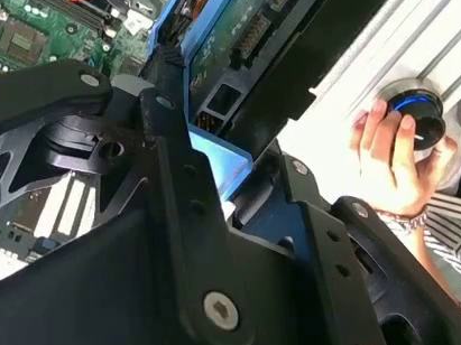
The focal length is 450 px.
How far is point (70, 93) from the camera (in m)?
0.101
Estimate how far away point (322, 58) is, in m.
0.112
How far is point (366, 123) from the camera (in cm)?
48.3
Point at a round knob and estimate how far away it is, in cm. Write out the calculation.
Location: (412, 98)
Edges: (396, 83), (440, 139)
Span in pixels = sqrt((440 - 396)**2 + (139 - 83)**2) = 71 px
Real span ~ 7.3 cm
Depth = focal length * real span / span in pixels = 450 * 7.3 / 71 = 46.3 cm
